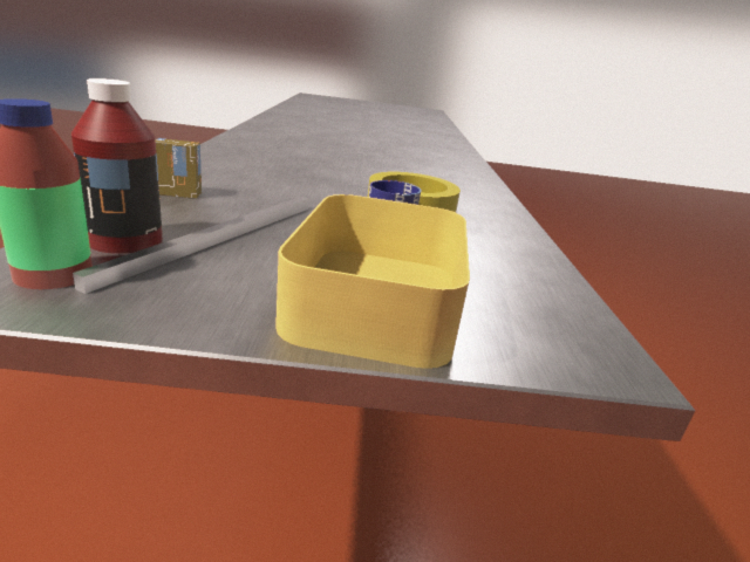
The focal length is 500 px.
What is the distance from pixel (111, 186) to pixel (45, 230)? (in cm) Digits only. 7.3
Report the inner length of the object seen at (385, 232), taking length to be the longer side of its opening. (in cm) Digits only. 17.0
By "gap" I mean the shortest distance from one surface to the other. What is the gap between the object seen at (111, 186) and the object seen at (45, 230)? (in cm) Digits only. 2.3
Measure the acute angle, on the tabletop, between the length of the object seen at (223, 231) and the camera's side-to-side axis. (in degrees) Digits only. 63
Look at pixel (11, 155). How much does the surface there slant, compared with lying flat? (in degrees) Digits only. 62
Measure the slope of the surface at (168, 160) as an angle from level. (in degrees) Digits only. 90
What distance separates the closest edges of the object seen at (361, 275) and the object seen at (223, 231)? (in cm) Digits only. 8.9
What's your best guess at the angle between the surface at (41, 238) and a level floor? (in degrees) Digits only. 90
